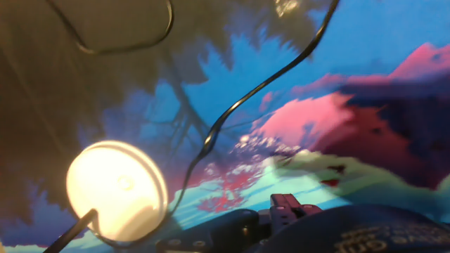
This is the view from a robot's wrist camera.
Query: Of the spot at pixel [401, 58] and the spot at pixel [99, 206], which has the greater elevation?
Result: spot at pixel [99, 206]
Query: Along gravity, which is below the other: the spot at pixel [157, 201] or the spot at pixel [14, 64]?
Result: spot at pixel [14, 64]
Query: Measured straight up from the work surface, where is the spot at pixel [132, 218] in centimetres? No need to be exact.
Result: 3
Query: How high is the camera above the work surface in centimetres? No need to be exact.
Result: 36
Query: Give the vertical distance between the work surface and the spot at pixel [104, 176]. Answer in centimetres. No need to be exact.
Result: 3
